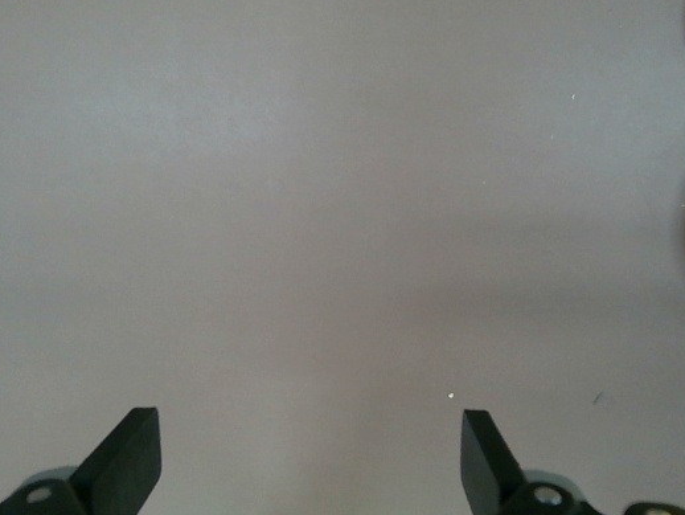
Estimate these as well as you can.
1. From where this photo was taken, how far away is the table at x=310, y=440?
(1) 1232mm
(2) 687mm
2
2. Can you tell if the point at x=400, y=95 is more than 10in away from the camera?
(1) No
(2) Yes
2
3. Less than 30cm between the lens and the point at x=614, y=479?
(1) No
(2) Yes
1
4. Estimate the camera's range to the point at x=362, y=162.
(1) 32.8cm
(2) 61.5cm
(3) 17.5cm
2
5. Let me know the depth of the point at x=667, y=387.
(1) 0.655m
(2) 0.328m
1
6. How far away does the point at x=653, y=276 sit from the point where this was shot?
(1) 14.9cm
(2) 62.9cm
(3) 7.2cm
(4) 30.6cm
2
